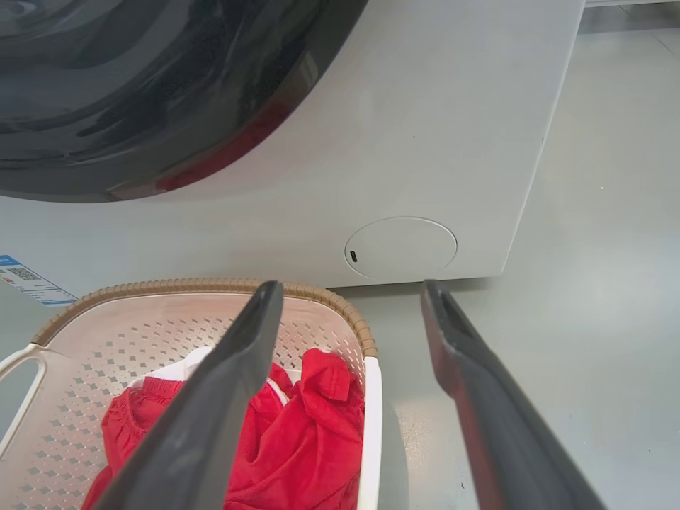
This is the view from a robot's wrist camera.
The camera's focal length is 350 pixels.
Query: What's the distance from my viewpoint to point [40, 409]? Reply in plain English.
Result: About 28.7 cm from the camera.
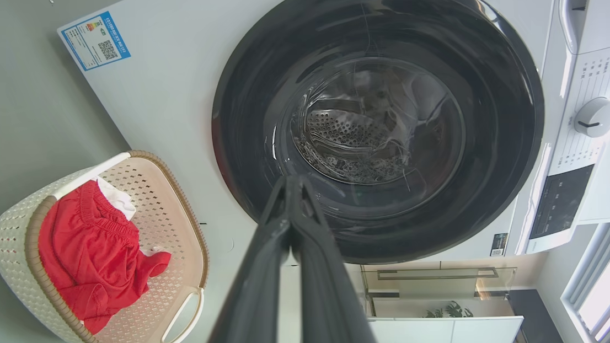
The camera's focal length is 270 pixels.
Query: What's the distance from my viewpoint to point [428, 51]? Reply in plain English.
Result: About 34.8 cm from the camera.
